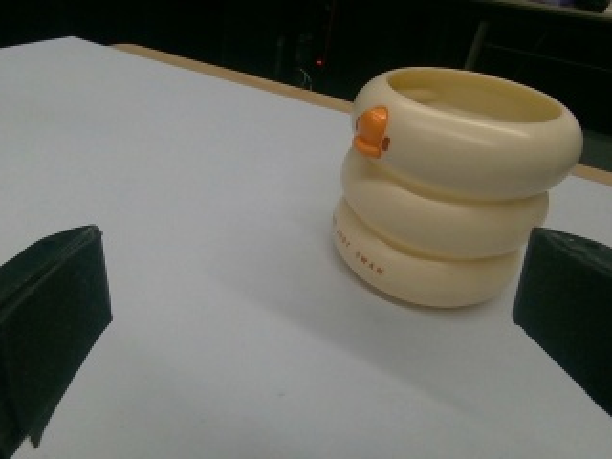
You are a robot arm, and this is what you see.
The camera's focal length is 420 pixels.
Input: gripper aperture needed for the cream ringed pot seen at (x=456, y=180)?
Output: roughly 9.5 cm
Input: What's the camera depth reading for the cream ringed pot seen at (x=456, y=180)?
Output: roughly 16.9 cm
